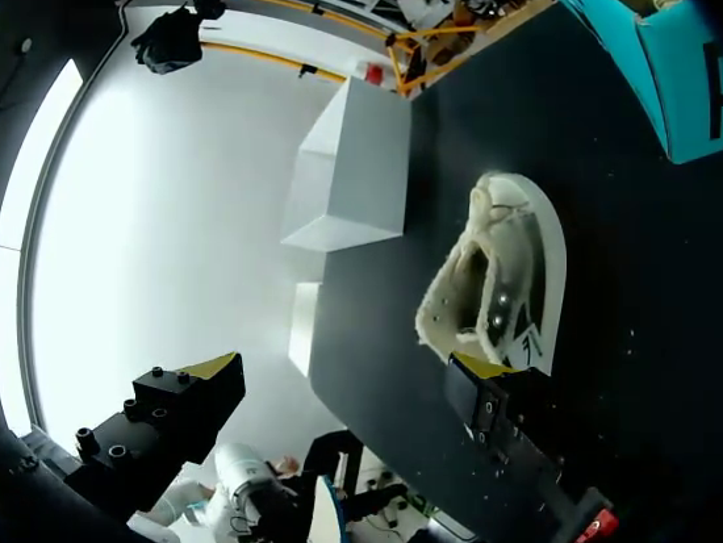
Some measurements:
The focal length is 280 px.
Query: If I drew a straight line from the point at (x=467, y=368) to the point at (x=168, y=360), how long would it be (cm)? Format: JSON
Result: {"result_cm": 166.0}
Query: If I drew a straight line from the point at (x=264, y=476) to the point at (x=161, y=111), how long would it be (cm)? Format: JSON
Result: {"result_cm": 196.6}
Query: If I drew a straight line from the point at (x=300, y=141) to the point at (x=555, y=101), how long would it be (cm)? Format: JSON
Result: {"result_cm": 166.9}
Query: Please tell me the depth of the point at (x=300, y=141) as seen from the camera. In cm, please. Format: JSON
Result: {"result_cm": 162.2}
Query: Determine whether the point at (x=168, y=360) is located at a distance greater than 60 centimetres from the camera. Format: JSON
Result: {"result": true}
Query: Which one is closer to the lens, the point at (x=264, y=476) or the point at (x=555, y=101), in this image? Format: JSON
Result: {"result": "point at (x=555, y=101)"}
